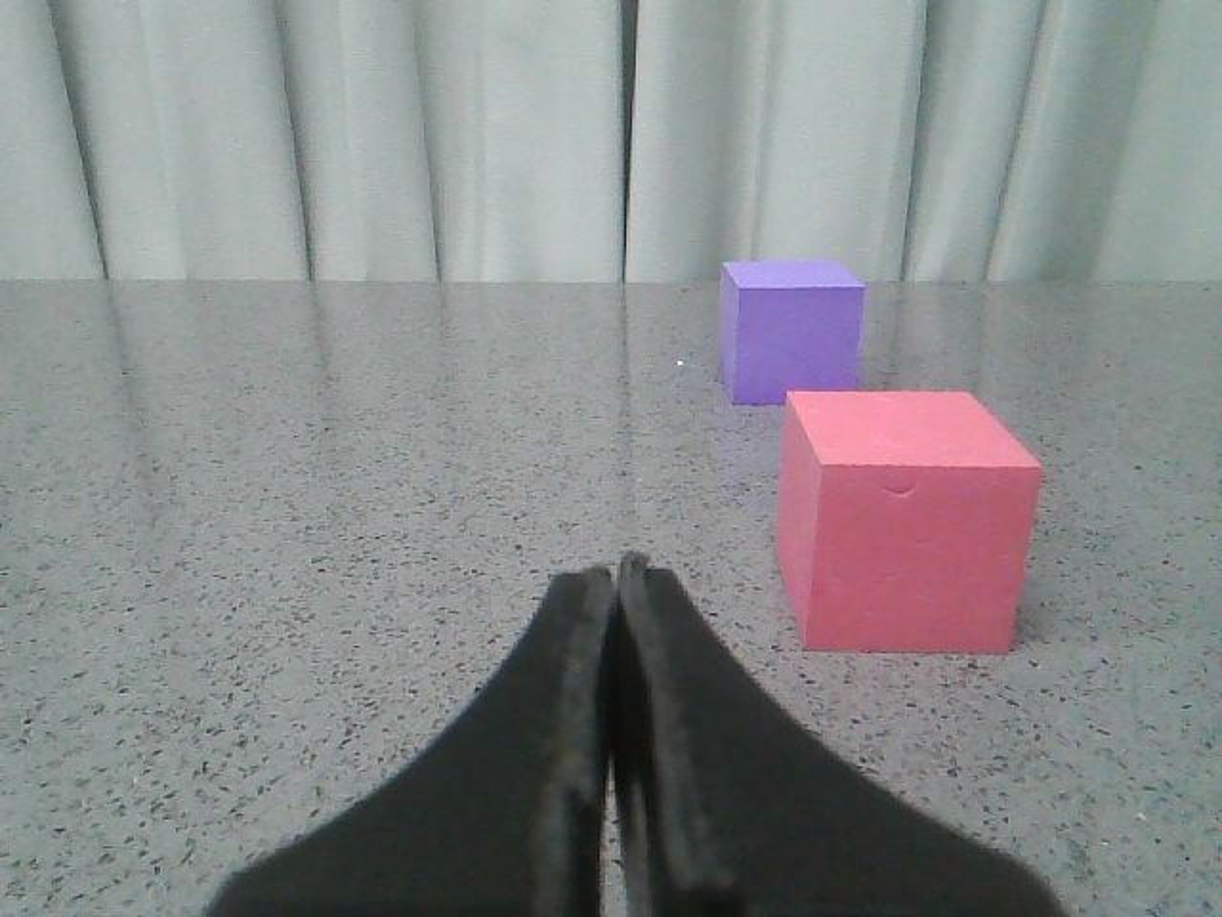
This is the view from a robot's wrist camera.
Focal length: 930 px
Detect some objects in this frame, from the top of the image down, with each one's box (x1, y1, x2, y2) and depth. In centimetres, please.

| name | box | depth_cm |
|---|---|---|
| white curtain | [0, 0, 1222, 281] | 68.9 |
| purple cube | [720, 260, 865, 405] | 45.3 |
| red cube | [777, 392, 1043, 653] | 25.8 |

